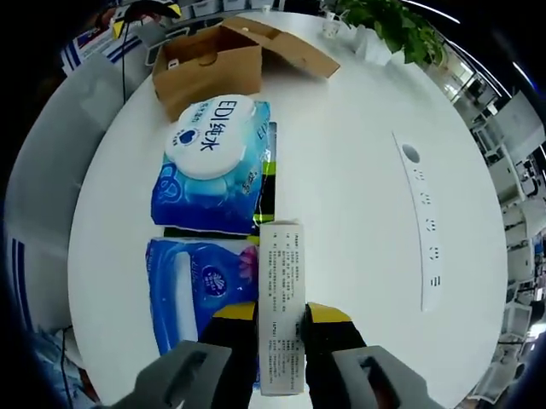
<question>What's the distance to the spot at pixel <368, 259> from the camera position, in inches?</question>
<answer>7.1 in</answer>
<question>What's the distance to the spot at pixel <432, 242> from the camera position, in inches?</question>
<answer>7.8 in</answer>
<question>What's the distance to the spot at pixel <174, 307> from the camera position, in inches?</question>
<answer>3.8 in</answer>
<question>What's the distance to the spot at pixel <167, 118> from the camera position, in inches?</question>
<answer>8.4 in</answer>
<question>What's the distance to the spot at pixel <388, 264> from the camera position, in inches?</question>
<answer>7.1 in</answer>
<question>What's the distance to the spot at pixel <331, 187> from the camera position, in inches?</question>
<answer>7.9 in</answer>
